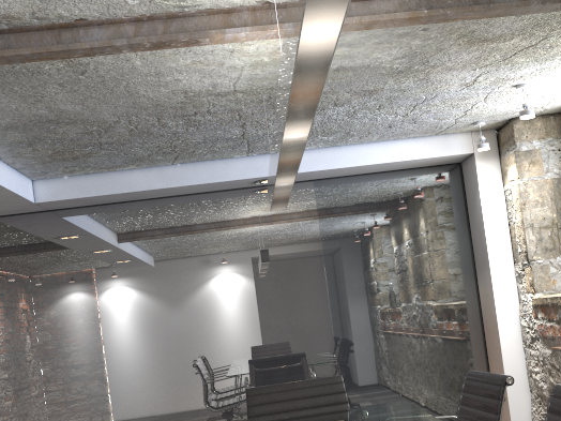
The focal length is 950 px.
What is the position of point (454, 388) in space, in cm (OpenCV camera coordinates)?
(114, 117, 613)

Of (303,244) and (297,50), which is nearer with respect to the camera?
(297,50)

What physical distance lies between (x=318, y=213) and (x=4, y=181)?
6.61ft

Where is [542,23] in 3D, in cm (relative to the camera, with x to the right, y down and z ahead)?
(101, -73, 366)

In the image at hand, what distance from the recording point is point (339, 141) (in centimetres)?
577

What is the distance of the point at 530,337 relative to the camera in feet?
18.5

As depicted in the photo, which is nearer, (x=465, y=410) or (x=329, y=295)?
(x=465, y=410)

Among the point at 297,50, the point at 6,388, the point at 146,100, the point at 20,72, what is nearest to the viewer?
the point at 297,50

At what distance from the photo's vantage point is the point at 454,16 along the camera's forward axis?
124 inches

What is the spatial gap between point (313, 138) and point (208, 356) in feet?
5.30

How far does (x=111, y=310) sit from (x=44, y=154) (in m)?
1.41

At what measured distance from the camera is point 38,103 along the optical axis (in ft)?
13.2

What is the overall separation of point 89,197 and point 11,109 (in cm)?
180

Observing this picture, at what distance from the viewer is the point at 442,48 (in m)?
3.88

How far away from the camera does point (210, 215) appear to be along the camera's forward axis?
6.24 metres

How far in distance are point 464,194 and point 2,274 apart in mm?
3017

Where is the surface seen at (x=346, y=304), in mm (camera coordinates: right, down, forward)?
(430, 616, 6177)

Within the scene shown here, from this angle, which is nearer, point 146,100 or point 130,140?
point 146,100

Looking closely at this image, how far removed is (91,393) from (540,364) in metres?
2.81

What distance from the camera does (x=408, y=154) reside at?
5909mm

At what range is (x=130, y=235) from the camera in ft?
20.4

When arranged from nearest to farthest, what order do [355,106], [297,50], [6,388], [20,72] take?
[297,50] < [20,72] < [355,106] < [6,388]

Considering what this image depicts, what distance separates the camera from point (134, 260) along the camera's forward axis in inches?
244
